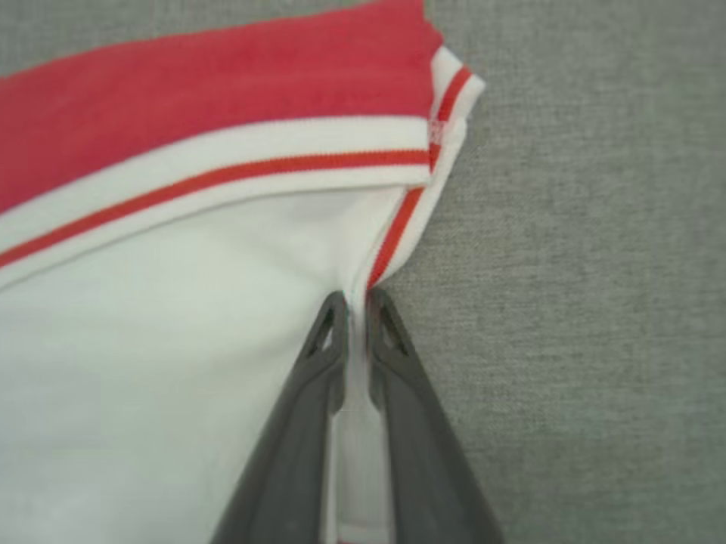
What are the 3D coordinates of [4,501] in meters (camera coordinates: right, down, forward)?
(-0.100, 0.065, 0.093)

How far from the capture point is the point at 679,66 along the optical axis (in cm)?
10.4

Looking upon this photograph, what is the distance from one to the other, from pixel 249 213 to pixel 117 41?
7.0 centimetres

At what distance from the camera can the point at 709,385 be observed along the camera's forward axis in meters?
0.100

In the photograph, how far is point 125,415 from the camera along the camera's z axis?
0.095m

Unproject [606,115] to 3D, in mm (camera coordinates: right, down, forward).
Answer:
(66, -42, 103)

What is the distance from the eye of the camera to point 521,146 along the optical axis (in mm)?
102

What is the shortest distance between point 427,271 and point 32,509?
12.7 cm

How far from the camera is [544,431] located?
0.325ft

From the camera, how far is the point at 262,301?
0.312 feet

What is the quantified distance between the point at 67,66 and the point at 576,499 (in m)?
0.183

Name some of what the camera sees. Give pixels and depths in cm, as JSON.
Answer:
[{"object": "garment", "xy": [86, 340], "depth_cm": 9.6}]

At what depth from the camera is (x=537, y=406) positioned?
99mm

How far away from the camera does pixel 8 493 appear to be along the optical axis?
0.094 metres

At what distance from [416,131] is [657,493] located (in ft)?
0.373
